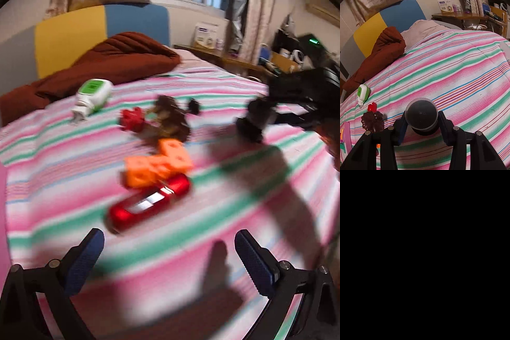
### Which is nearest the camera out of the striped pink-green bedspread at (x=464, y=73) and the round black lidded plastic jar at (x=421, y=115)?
The round black lidded plastic jar.

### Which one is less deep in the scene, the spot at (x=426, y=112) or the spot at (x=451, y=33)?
The spot at (x=426, y=112).

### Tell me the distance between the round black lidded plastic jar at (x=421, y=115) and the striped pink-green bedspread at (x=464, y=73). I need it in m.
0.153 meters.

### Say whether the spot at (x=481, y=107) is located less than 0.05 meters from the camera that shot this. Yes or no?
No.

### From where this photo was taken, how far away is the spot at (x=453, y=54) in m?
0.234 meters.

